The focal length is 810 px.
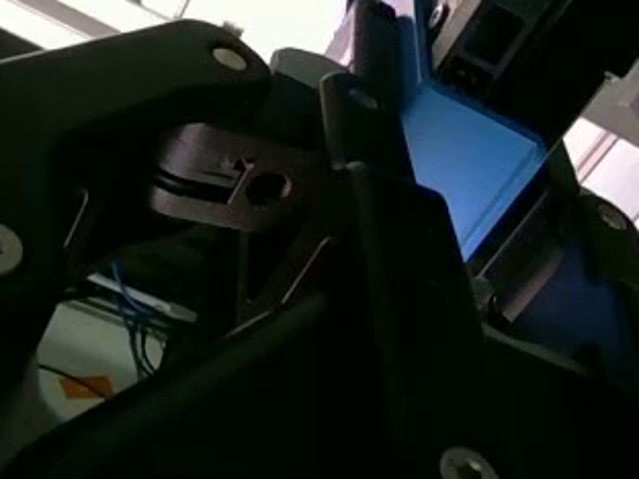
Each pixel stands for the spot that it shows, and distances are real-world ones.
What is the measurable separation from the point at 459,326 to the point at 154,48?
55 mm

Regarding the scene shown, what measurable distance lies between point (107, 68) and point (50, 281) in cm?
3.7

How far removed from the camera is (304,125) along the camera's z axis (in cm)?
11.5

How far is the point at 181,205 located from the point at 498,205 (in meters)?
0.054

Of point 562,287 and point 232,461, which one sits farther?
point 562,287

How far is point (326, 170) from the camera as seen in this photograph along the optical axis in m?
0.103

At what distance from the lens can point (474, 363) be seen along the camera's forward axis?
7.8 centimetres

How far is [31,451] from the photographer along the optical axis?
0.217ft

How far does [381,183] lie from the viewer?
0.096 m

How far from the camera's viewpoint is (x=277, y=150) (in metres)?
0.109

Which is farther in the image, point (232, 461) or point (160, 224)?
point (160, 224)

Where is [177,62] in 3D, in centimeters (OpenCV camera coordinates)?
(-1.9, -2.3, 10.5)

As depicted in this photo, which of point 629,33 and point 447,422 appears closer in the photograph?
point 447,422

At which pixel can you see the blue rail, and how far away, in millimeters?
(476, 158), 130 millimeters

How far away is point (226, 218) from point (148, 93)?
0.89 inches

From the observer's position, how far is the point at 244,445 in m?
0.071

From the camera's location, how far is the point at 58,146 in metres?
0.086

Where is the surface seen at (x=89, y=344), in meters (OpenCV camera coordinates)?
(-0.372, 0.168, 1.377)
